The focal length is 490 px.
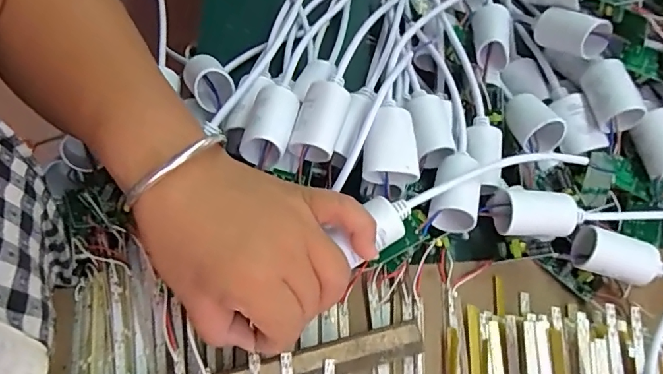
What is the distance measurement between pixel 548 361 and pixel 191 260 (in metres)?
0.213

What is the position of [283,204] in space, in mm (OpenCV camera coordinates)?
(-25, 9, 253)

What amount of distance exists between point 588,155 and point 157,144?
0.889ft

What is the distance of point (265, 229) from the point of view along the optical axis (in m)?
0.233

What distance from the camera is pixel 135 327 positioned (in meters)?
0.290

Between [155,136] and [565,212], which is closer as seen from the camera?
[155,136]

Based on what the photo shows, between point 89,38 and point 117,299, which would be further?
point 117,299

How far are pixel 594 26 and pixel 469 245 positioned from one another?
169 millimetres

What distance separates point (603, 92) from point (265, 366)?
0.887ft

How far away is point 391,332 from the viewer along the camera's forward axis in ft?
0.945

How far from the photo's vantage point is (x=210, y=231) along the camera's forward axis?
22.7 cm

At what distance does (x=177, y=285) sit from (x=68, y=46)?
0.456ft

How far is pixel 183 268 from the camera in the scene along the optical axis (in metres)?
0.236

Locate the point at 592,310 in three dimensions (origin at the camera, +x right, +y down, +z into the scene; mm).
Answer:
(169, 80, 318)

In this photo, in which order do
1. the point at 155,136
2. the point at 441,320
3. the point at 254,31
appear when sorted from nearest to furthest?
the point at 155,136, the point at 441,320, the point at 254,31

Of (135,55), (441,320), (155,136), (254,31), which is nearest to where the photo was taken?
(155,136)

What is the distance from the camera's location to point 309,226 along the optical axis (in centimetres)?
25.3

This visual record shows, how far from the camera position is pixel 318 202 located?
261mm

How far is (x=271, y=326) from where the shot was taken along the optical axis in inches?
9.26

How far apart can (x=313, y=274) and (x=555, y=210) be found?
0.161 metres

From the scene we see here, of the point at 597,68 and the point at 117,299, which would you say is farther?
the point at 597,68

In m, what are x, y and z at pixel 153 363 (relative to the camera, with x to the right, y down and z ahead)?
(-0.104, 0.103, 0.282)

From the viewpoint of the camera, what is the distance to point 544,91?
1.189 feet
